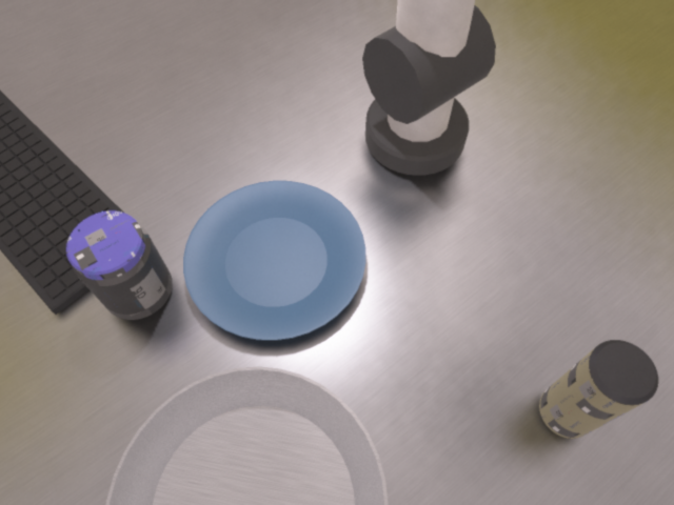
The jar at (119, 264) lies at roughly 511 mm from the camera.
The distance from the camera to the point at (279, 457) comes out to 524 mm.
Weighing the can at (599, 389) against the plate at (274, 260) for camera distance, the nearer is the can.
The keyboard at (3, 175) lies at a distance from the can at (599, 389) of about 695 mm.
Judging by eye, the keyboard at (3, 175) is 678 mm from the camera.
Between the point at (18, 217) and the point at (161, 463), the one that lies farther from the camera is the point at (18, 217).
